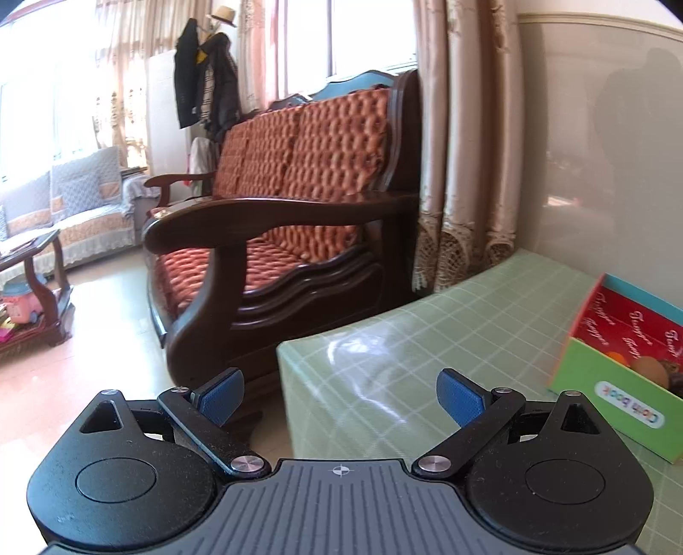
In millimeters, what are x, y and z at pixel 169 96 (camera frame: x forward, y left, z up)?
(2053, 1474, 1713)

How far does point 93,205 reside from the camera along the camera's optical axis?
201.4 cm

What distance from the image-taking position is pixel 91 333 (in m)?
1.143

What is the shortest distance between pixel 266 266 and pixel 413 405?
0.683 m

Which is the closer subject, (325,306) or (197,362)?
(197,362)

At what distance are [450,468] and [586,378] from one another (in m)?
0.228

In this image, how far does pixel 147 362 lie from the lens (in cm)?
102.3

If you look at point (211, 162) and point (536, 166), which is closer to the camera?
point (536, 166)

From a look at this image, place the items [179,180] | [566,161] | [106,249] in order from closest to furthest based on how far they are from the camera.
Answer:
[566,161], [179,180], [106,249]

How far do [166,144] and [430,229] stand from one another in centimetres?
260.2

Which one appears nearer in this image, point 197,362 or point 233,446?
point 233,446

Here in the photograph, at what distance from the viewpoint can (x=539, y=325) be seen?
32.8cm

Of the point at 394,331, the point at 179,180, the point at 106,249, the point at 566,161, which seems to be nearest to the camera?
the point at 394,331

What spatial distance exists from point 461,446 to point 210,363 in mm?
577

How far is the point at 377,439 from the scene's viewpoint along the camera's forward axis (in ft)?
0.681

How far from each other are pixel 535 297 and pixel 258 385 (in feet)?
1.783

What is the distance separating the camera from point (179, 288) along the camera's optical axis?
0.637 m

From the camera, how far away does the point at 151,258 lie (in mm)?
927

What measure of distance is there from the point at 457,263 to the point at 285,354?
0.439m

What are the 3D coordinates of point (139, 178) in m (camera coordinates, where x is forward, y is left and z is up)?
(1.902, 1.489, 0.867)

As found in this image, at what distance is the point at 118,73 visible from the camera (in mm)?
1962

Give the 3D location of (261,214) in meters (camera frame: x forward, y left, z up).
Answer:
(0.500, 0.130, 0.133)

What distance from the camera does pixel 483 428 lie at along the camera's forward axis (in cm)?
7.2
